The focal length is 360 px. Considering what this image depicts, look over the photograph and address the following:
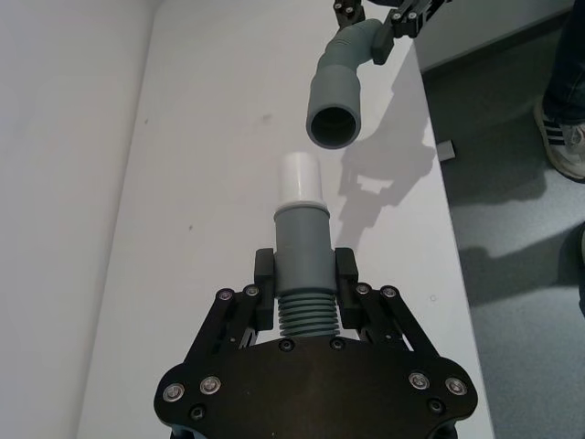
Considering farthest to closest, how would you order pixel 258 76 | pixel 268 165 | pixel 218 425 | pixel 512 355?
pixel 512 355, pixel 258 76, pixel 268 165, pixel 218 425

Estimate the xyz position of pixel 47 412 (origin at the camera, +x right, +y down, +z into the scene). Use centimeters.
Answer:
(-28.1, 22.3, 41.1)

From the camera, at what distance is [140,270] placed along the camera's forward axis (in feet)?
1.497

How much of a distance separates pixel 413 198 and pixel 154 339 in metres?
0.318

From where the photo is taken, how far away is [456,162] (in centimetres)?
101.9

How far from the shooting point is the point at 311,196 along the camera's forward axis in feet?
0.566

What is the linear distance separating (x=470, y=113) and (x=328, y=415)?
3.758 ft

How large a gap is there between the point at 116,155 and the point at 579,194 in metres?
1.014

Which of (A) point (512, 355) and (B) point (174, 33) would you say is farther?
(A) point (512, 355)

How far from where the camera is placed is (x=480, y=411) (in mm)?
247

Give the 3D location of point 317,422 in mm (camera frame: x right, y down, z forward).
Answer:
(7, 56, 98)

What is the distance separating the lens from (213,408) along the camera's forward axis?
0.339ft

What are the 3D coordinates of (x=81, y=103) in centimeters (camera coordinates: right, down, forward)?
(-32.1, -17.7, 54.4)

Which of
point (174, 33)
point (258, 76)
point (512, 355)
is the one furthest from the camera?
point (512, 355)

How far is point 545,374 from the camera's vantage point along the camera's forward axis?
761 mm

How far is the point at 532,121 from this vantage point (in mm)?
967

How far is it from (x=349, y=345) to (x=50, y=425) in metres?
0.457

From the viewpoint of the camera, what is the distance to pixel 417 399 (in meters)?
0.104

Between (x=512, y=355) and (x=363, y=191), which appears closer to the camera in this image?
(x=363, y=191)

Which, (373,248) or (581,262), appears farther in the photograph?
(581,262)

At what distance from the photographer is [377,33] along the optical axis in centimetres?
26.4

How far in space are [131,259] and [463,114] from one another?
1003mm

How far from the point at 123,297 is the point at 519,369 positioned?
82.0 centimetres
